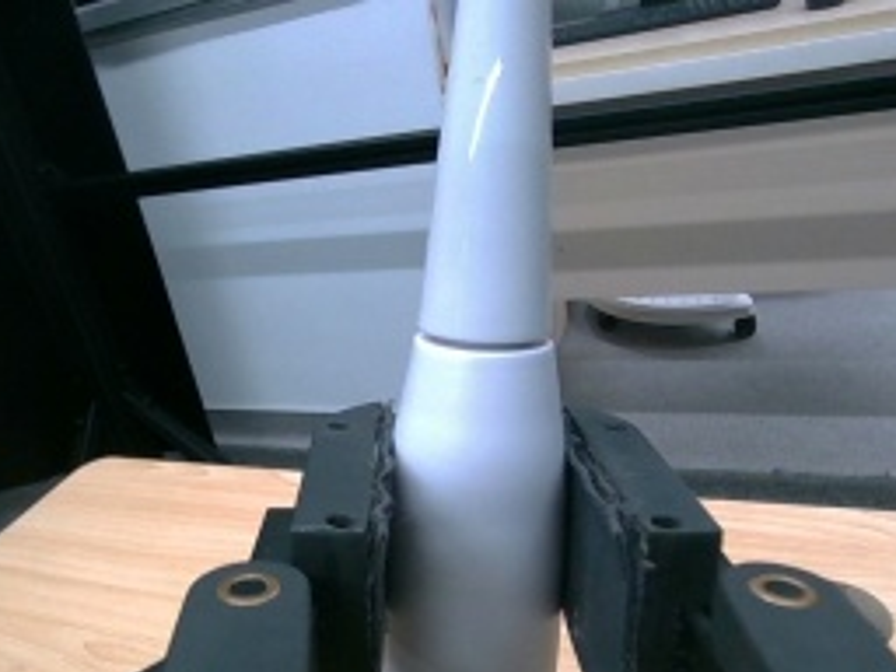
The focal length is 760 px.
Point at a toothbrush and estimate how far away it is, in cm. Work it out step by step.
Location: (470, 509)
Edge pixels: (398, 416), (563, 425)
Apparent size = √((563 − 398)² + (425 − 416)²) = 165 px
Actual size ≈ 2.0 cm
Distance from the camera = focal length × actual size ÷ apparent size = 760 × 2.0 ÷ 165 = 9.2 cm
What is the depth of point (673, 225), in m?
1.26
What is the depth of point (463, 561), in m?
0.09
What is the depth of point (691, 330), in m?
1.87
